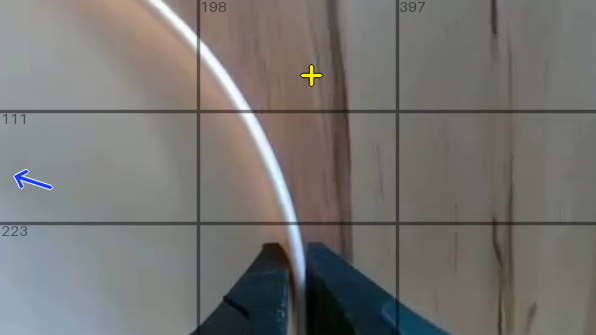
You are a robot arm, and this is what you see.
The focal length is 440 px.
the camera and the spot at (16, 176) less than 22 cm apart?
yes

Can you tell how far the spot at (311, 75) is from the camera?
10.7 cm

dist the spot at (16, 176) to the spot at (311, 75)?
8.2 cm

